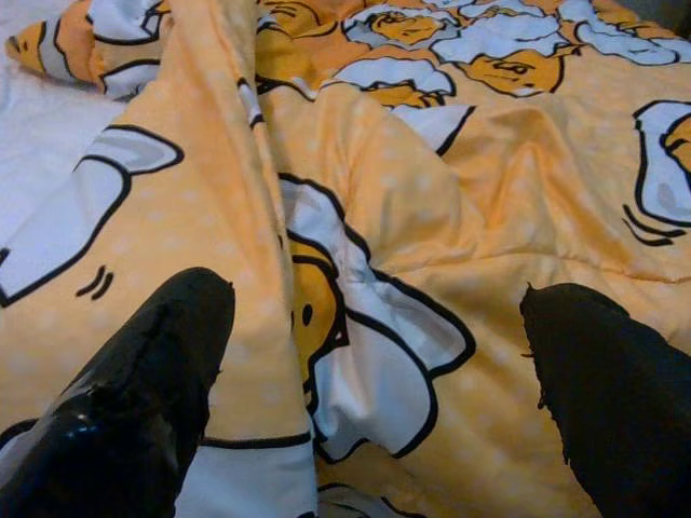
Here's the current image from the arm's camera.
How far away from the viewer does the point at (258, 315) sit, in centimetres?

22.8 centimetres

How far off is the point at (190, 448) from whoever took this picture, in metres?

0.072 metres

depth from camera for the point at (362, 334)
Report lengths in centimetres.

23.5 centimetres

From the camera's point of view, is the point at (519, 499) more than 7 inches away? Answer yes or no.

yes

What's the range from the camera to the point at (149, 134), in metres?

0.328 metres

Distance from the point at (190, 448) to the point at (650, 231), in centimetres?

34.2 centimetres

